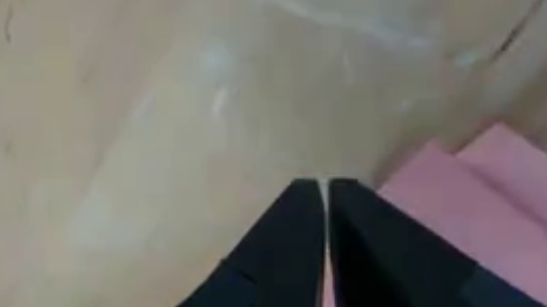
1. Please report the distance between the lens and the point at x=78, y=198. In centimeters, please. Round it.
14 centimeters.
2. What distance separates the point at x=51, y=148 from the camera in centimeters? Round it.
13 centimeters.
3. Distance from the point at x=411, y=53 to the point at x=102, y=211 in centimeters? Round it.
7 centimeters.
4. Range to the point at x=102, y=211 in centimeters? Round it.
14 centimeters.
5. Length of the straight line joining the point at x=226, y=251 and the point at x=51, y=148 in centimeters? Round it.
4 centimeters.
